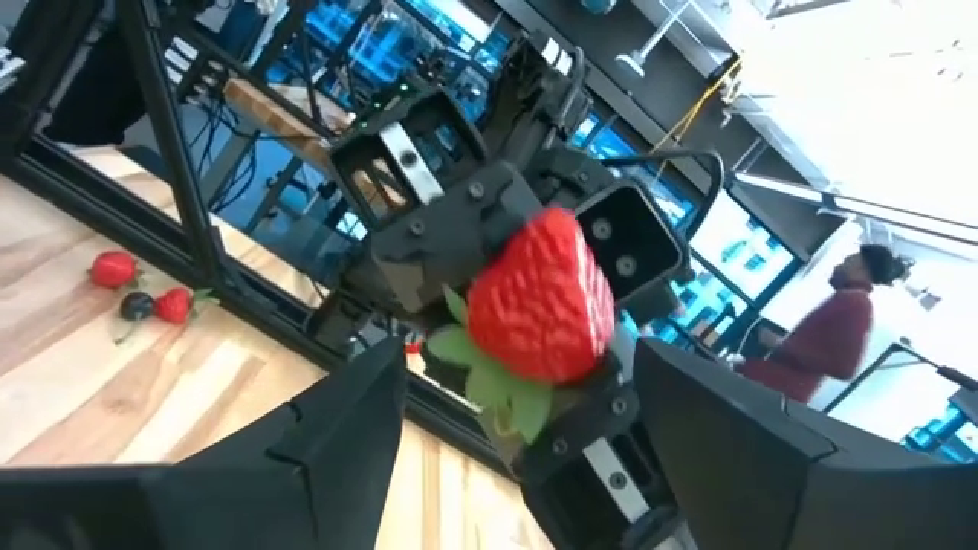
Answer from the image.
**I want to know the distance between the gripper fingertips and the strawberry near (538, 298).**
About 1.7 centimeters straight-line.

